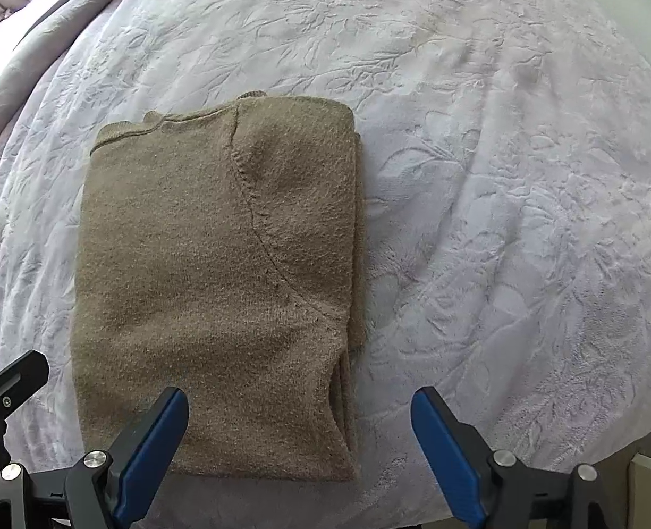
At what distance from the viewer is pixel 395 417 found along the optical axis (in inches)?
7.64

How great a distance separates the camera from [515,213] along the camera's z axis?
0.222m

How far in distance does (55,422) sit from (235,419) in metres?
0.203

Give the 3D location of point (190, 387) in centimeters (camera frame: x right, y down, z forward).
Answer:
(-8.2, 7.4, 17.8)

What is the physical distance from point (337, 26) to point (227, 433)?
1.234 ft

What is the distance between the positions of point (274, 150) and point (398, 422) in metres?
0.203

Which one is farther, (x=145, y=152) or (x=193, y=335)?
(x=145, y=152)

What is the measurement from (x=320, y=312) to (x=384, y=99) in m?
0.189

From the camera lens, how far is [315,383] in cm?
17.5

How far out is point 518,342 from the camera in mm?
198

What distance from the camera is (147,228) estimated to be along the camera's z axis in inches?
8.04

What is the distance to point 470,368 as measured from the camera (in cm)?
19.8

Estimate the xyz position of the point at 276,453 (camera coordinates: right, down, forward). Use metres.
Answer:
(-0.028, 0.111, 0.169)

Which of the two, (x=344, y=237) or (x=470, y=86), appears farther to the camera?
(x=470, y=86)

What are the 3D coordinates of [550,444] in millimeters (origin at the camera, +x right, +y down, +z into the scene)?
(184, 132, 185)

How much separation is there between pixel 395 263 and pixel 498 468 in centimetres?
16.4

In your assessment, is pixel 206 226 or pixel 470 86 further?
pixel 470 86

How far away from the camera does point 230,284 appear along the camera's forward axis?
19.5 cm

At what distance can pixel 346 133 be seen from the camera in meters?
0.223

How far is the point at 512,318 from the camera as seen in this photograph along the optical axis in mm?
203

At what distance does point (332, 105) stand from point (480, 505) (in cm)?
25.0
